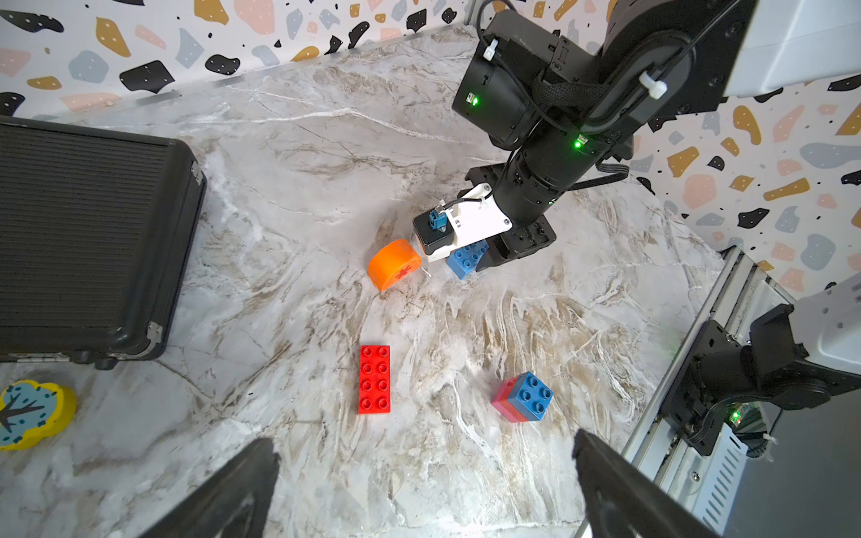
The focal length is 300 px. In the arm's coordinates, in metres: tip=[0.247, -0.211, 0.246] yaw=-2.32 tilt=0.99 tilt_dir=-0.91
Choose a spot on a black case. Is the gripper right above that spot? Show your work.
Black case: at (100, 193)
Spot straight below the gripper: (368, 455)
Gap right in the image: about -0.264 m
Gap up in the image: about 0.197 m
Image right, in the arm's axes = (cos(yaw), sin(yaw)) = (cos(-2.32), sin(-2.32)) = (-0.681, -0.732)
Image up, in the arm's axes = (-sin(yaw), cos(yaw)) = (0.732, -0.681)
Move = gap right * image right + gap up * image up = -0.264 * (-0.681, -0.732) + 0.197 * (0.732, -0.681) = (0.324, 0.059) m
New position = tip + move = (0.247, -0.211) + (0.324, 0.059) = (0.571, -0.152) m
Length of the move = sqrt(0.324^2 + 0.059^2) = 0.329 m
Lined up (within 0.02 m)? 0.329 >= 0.02, so no
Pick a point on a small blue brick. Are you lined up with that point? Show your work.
Small blue brick: at (530, 396)
Spot straight below the gripper: (368, 455)
Gap right in the image: about 0.148 m
Gap up in the image: about 0.046 m
Image right, in the arm's axes = (cos(yaw), sin(yaw)) = (cos(-2.32), sin(-2.32)) = (-0.681, -0.732)
Image up, in the arm's axes = (-sin(yaw), cos(yaw)) = (0.732, -0.681)
Move = gap right * image right + gap up * image up = 0.148 * (-0.681, -0.732) + 0.046 * (0.732, -0.681) = (-0.067, -0.140) m
New position = tip + move = (0.247, -0.211) + (-0.067, -0.140) = (0.180, -0.351) m
Length of the move = sqrt((-0.067)^2 + (-0.140)^2) = 0.155 m
Lined up (within 0.02 m)? 0.155 >= 0.02, so no
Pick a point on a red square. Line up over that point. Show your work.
Red square: at (375, 376)
Spot straight below the gripper: (368, 455)
Gap right in the image: about 0.000 m
Gap up in the image: about 0.067 m
Image right, in the arm's axes = (cos(yaw), sin(yaw)) = (cos(-2.32), sin(-2.32)) = (-0.681, -0.732)
Image up, in the arm's axes = (-sin(yaw), cos(yaw)) = (0.732, -0.681)
Move = gap right * image right + gap up * image up = 0.000 * (-0.681, -0.732) + 0.067 * (0.732, -0.681) = (0.049, -0.046) m
New position = tip + move = (0.247, -0.211) + (0.049, -0.046) = (0.296, -0.257) m
Length of the move = sqrt(0.049^2 + (-0.046)^2) = 0.067 m
Lined up before the move (within 0.02 m)? 0.067 >= 0.02, so no
